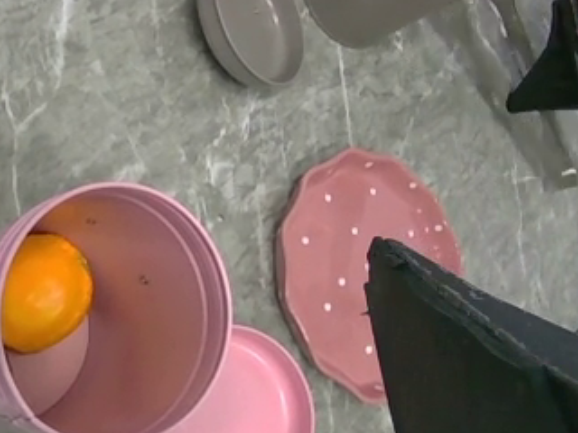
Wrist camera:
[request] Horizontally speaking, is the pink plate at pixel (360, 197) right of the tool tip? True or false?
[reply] True
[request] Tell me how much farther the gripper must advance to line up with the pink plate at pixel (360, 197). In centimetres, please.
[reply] Approximately 26.7 cm
